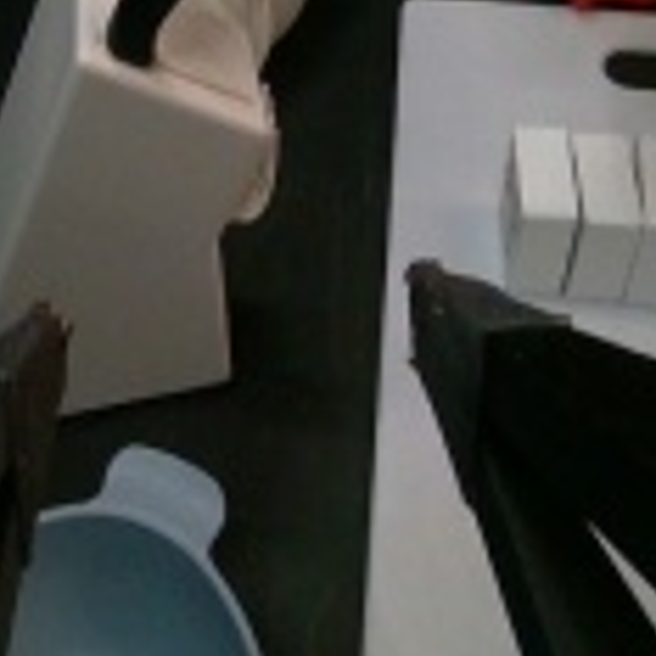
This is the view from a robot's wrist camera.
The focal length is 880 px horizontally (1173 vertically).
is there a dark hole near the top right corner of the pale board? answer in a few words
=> yes, there is
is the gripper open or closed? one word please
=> open
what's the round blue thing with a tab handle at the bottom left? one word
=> bowl
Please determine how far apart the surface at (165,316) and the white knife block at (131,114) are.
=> Just about 7.5 cm.
